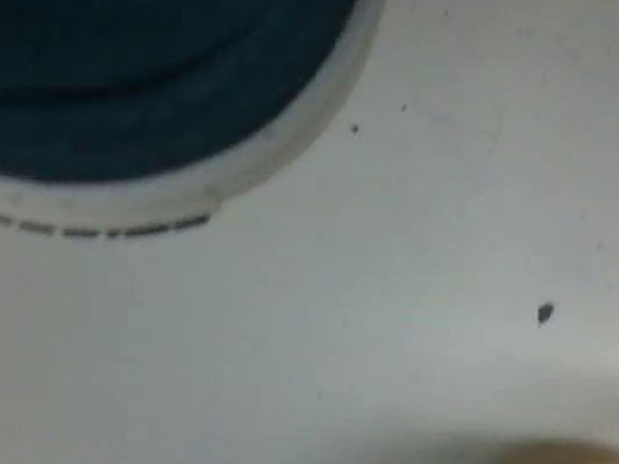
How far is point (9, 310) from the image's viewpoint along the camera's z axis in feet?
0.705

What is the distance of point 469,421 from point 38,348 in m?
0.089

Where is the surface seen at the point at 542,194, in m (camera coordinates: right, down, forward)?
(0.049, -0.008, 0.224)

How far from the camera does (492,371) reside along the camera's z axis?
0.220 m

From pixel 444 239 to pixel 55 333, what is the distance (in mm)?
81

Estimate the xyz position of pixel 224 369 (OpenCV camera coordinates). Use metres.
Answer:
(-0.017, 0.028, 0.216)

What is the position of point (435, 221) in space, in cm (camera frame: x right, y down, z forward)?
(2.6, -0.2, 22.2)

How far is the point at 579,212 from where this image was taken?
0.224 metres

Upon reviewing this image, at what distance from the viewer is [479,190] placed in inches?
8.77

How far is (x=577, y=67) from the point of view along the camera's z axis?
22.6 centimetres

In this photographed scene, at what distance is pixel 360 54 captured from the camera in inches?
8.81

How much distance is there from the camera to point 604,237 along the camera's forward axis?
0.734 feet

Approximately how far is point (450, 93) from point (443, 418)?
69mm

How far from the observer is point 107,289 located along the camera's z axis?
21.6cm

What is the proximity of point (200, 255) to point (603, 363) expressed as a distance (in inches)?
3.46

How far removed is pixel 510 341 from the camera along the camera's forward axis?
0.723 ft

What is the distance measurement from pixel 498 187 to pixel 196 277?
0.216ft
